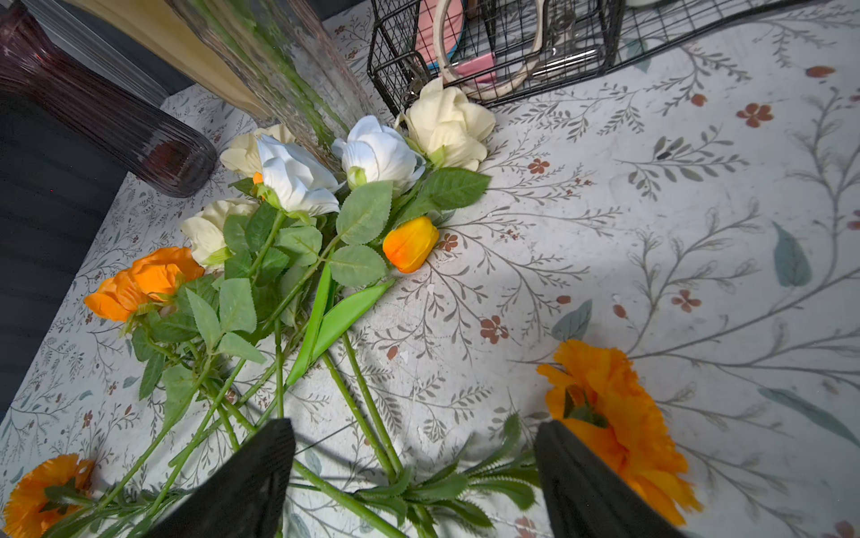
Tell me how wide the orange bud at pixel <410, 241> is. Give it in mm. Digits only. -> 43
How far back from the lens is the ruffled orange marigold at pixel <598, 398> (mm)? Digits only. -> 145
